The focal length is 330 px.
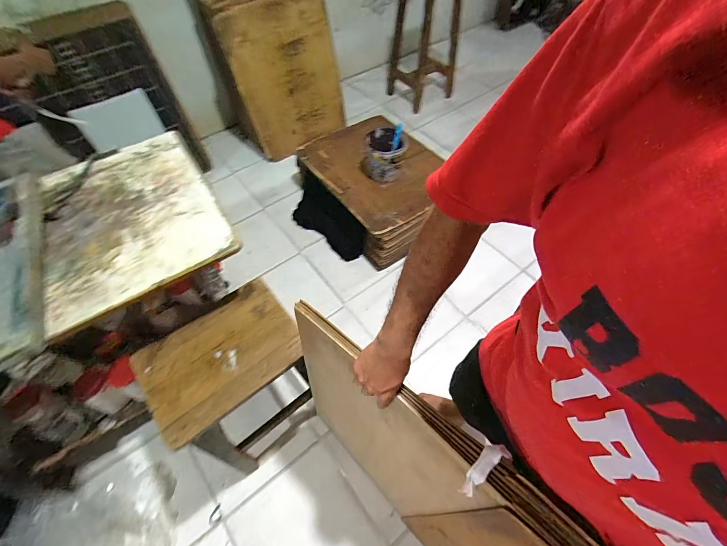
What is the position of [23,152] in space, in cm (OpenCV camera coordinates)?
(-113.2, -40.0, 108.5)

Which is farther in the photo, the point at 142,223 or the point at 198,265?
the point at 142,223

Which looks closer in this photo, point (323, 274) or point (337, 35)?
point (323, 274)

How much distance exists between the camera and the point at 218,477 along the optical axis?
116.2 centimetres

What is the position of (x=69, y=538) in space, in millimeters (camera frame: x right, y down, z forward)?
(-893, 808, 991)

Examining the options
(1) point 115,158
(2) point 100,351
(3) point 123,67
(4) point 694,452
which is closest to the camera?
(4) point 694,452

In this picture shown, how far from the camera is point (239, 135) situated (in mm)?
2299

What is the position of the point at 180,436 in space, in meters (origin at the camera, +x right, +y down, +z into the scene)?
(-0.422, 0.375, 0.750)

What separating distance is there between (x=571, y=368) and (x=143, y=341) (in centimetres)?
153.0

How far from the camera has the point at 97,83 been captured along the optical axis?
58.25 inches

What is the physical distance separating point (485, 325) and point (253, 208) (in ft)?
4.64

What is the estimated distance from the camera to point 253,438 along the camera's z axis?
103.4 cm

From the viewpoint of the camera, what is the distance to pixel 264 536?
3.517ft

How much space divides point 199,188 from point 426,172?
114.4 centimetres

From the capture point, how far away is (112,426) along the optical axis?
1113mm

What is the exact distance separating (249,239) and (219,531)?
1189 mm

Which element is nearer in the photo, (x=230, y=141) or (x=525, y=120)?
(x=525, y=120)

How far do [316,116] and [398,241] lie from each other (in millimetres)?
1202

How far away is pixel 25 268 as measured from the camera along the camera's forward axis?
685 mm

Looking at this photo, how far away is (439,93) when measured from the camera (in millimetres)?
2555

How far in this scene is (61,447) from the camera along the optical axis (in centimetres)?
106.5

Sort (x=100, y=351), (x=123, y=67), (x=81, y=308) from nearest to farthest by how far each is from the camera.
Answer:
(x=81, y=308)
(x=100, y=351)
(x=123, y=67)

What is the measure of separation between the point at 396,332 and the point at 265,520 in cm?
104.4
